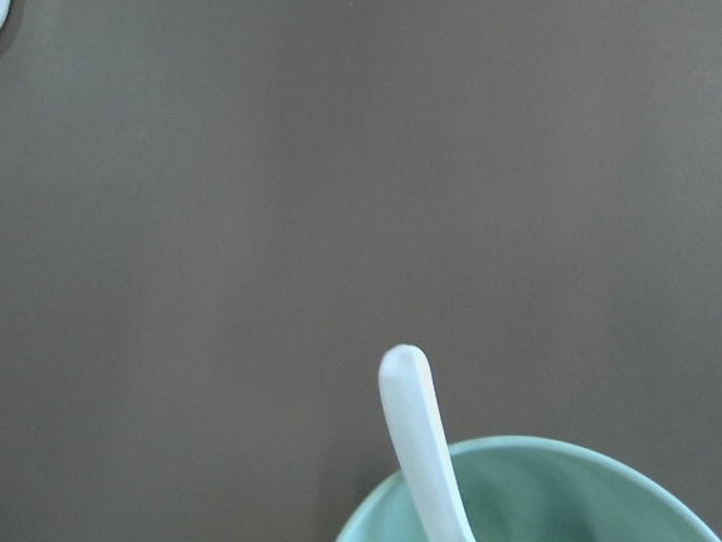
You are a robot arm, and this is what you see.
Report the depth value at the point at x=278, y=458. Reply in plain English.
Maybe 25.9 cm.

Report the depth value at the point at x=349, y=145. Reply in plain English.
Maybe 29.0 cm.

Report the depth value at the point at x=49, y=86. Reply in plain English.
Maybe 37.7 cm.

